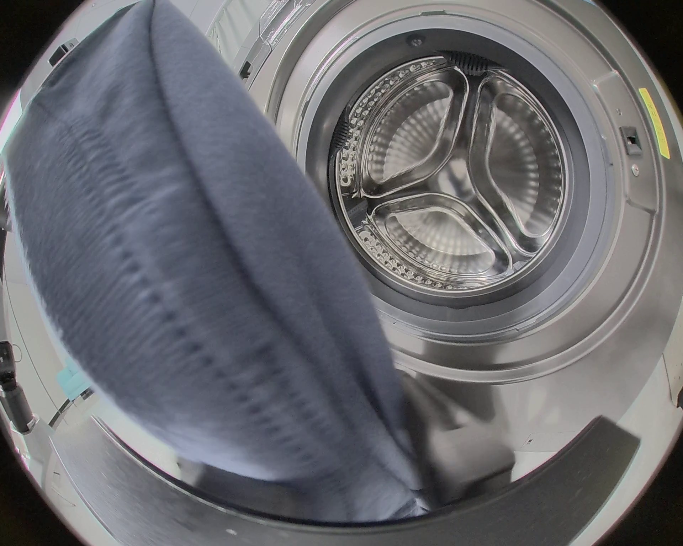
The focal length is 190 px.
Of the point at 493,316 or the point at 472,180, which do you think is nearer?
the point at 493,316

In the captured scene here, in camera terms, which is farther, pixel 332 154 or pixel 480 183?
pixel 480 183

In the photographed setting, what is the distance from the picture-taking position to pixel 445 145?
0.31 metres

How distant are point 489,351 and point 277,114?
1.311 feet

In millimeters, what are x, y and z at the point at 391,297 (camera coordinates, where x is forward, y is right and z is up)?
(255, 69, -35)

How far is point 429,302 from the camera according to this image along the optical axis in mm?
248

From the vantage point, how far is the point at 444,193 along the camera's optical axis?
36.5cm

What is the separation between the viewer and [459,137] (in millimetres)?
286

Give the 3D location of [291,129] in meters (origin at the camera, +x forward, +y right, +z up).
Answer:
(0.204, -0.069, 0.191)

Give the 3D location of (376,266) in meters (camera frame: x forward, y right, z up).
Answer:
(0.298, 0.056, 0.010)

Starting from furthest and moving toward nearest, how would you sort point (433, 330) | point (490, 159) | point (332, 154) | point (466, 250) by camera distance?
point (466, 250), point (490, 159), point (332, 154), point (433, 330)

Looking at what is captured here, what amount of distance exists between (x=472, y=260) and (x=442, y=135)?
0.963 ft

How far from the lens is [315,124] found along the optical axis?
178 millimetres

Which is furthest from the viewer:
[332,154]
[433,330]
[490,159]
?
[490,159]

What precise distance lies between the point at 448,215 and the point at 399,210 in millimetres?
128

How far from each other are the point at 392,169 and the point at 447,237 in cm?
22.0

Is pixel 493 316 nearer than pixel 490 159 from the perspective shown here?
Yes

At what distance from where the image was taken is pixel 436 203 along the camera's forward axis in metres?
0.39

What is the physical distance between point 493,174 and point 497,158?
1.42 inches

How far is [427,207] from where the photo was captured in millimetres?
413

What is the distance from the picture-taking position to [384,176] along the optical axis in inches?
17.54

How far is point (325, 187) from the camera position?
0.26 meters

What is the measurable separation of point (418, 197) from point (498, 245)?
221mm
